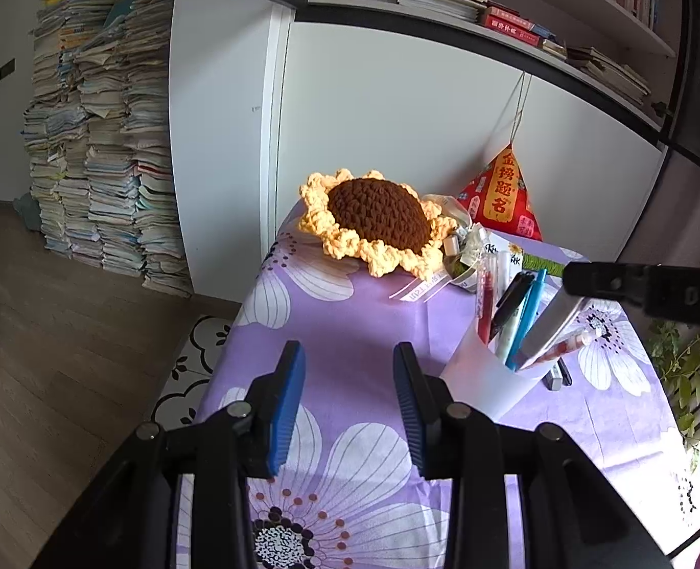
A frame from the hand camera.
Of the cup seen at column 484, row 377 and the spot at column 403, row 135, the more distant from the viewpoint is the spot at column 403, row 135.
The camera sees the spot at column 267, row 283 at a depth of 34cm.
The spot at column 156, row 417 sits 65cm from the camera.
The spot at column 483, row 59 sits 48cm from the camera.
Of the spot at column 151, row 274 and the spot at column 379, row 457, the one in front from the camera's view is the spot at column 379, row 457.
